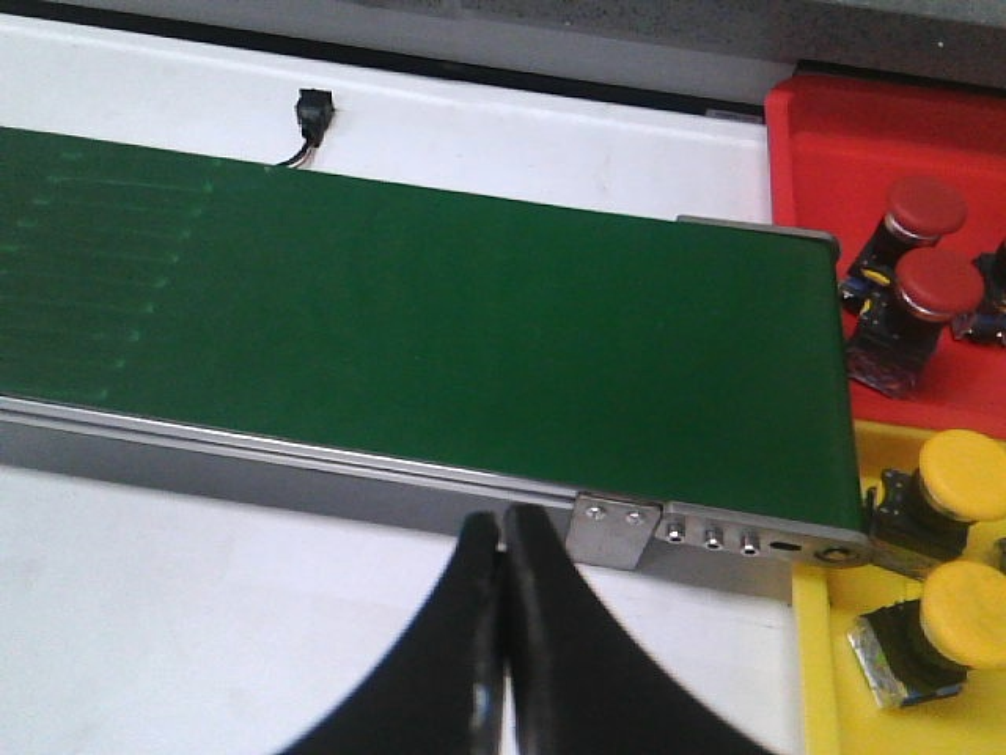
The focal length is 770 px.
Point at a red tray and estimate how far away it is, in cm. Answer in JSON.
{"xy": [846, 137], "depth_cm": 51.0}
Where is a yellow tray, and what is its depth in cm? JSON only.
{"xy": [843, 719], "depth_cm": 31.8}
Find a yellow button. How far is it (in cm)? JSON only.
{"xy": [962, 464], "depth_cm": 30.0}
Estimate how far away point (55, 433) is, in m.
0.322
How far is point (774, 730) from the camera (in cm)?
31.7
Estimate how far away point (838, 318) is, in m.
0.350
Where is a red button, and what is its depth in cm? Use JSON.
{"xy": [928, 205], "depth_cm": 37.8}
